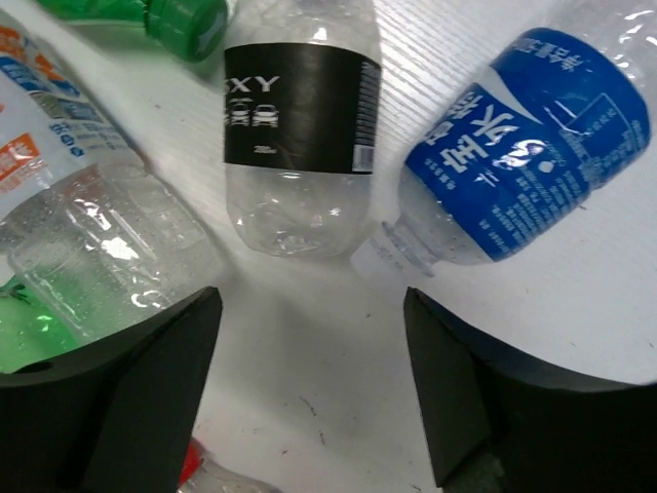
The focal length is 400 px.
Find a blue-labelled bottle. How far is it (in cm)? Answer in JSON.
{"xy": [550, 122], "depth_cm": 13.3}
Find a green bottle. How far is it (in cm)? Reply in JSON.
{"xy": [190, 26], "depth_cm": 15.3}
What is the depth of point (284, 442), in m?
0.244
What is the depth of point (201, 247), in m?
0.200
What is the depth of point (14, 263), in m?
0.162
